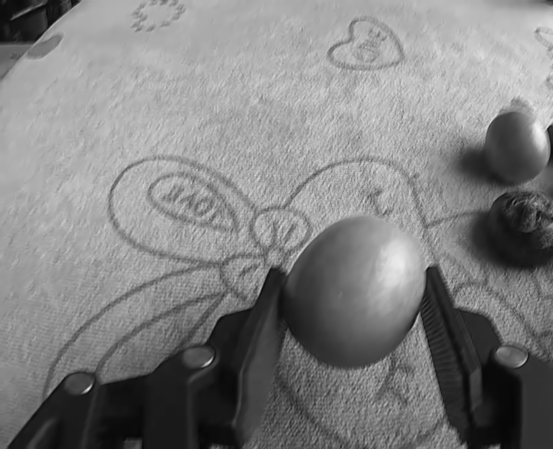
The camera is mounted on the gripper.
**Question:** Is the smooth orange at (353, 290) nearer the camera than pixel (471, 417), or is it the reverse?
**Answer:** Pixel (471, 417)

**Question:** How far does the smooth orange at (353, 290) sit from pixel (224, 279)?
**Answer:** Around 7.7 cm

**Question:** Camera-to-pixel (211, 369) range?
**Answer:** Around 8.1 cm

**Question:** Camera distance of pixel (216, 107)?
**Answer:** Around 23.9 cm

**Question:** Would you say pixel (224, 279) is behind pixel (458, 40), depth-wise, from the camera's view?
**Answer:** No

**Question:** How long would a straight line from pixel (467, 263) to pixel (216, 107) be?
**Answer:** Around 16.6 cm

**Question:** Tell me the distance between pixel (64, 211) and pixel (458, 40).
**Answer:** Around 31.7 cm

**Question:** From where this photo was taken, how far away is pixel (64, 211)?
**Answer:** Around 18.5 cm

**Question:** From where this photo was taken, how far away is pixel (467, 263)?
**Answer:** Around 16.3 cm

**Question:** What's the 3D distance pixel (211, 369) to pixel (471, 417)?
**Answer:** Around 5.2 cm

